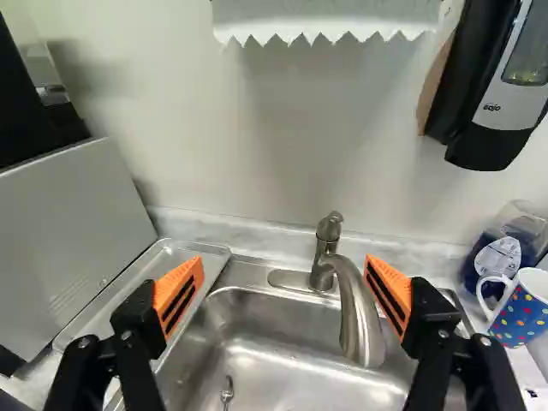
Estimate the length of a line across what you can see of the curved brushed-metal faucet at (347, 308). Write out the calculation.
Real size ~ 23.5 cm
Edge pixels: (317, 229), (370, 368)
Size in the image = sqrt((370 - 317)**2 + (368 - 229)**2) = 149 px
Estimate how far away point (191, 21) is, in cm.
35.0
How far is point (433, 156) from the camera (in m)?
0.386
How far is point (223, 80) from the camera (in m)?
0.394
